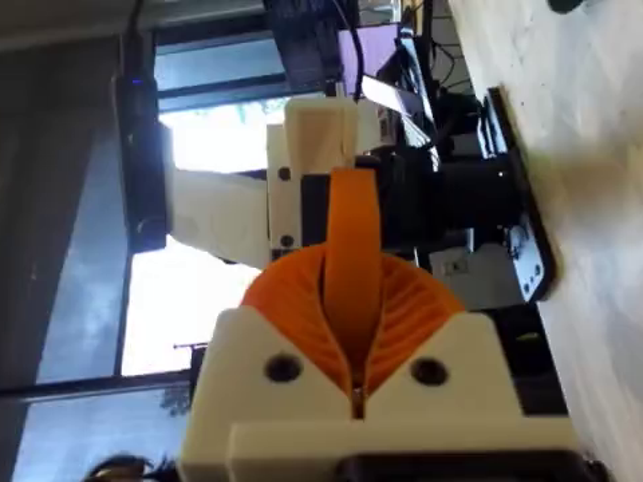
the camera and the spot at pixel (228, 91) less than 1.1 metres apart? no
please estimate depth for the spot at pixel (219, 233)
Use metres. 0.33 metres
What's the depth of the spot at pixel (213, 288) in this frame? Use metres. 2.07 metres
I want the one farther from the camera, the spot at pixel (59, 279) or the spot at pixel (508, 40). the spot at pixel (59, 279)
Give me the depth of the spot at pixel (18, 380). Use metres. 1.95 metres
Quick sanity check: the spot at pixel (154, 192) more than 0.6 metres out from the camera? no
